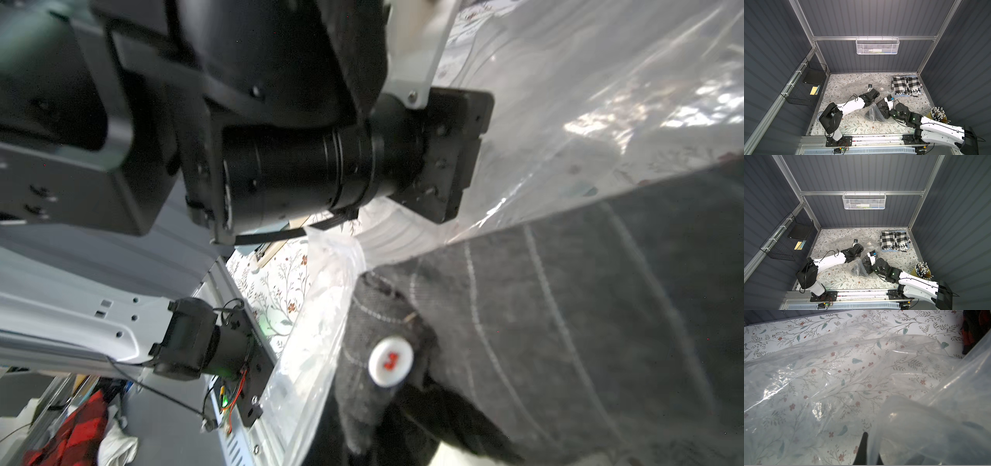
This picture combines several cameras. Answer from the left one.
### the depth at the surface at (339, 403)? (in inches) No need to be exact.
About 3 inches.

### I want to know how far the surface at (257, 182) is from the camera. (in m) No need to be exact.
About 0.10 meters.

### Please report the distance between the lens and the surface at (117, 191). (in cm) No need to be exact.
About 8 centimeters.

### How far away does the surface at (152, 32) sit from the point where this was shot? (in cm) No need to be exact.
About 7 centimeters.

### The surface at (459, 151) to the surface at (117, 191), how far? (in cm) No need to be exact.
About 14 centimeters.

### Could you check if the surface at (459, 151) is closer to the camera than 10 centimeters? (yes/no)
No.

